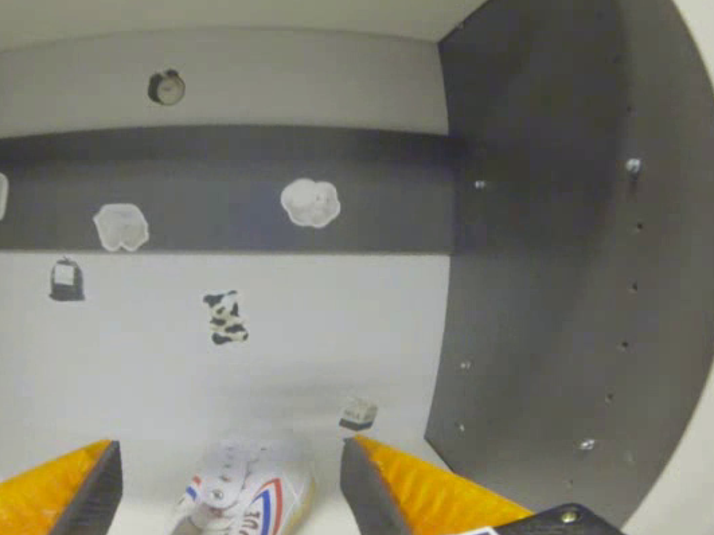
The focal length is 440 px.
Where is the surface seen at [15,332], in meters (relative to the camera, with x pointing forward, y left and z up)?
(0.313, 0.321, -0.075)

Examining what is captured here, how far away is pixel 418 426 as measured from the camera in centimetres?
42.7

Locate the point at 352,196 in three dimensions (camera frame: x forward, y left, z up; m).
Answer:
(0.384, 0.002, 0.071)

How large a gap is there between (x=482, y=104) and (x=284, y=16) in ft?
0.64

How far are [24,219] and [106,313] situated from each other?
0.13 metres

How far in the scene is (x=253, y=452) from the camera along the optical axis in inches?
12.81

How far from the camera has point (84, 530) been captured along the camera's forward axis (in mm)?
78

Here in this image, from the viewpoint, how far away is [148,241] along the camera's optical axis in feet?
1.13

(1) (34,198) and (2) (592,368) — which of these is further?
(1) (34,198)

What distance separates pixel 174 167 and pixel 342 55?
7.93 inches

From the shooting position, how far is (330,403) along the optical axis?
15.78 inches

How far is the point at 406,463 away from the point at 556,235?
0.627 feet

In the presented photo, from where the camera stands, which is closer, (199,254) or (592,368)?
(592,368)

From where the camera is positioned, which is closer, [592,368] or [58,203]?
[592,368]

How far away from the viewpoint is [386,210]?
0.39 meters

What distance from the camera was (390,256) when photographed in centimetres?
39.8

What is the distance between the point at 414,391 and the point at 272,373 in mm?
147

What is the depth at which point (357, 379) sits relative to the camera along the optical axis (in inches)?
15.92

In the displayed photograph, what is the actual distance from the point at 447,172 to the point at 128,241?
0.997 ft

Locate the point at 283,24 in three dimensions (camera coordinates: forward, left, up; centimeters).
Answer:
(34.4, 5.2, 25.9)

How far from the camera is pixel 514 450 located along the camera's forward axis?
0.28 metres
